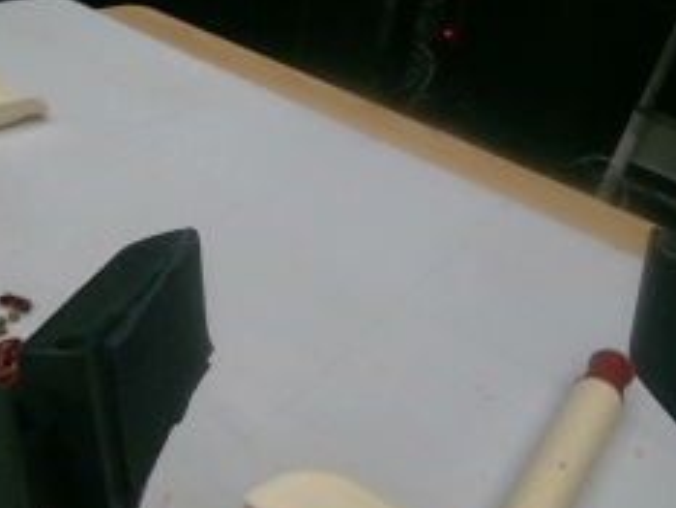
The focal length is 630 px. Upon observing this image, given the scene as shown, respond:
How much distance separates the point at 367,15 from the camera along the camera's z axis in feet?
5.202

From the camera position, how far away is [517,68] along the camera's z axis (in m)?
1.794

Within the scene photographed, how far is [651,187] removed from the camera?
162.3 cm

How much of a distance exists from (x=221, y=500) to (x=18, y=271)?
164 millimetres

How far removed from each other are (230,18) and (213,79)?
3.644 feet

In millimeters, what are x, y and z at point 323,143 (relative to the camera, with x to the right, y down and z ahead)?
(-10, -83, 474)

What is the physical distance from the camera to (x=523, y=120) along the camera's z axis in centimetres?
182.7

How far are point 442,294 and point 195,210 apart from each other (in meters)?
0.154

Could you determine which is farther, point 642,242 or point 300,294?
point 642,242

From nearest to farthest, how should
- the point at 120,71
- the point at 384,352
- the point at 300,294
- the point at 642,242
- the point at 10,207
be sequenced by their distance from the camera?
the point at 384,352 → the point at 300,294 → the point at 10,207 → the point at 642,242 → the point at 120,71

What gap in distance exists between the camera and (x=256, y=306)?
0.321 m

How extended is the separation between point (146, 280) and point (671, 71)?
1657 mm

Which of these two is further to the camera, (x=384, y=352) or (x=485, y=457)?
(x=384, y=352)

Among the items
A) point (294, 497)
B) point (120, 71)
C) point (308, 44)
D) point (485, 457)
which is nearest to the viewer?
point (294, 497)

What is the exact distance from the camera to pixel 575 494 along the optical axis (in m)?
0.251

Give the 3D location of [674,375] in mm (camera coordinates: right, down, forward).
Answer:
(47, 17, 86)

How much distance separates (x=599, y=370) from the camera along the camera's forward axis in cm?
29.1

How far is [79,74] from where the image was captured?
0.510 m

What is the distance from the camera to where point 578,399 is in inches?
10.92

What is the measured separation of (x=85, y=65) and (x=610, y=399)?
0.467 metres

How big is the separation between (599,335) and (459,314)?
78 millimetres

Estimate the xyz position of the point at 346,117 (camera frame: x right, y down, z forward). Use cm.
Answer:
(0.8, -12.0, 55.6)
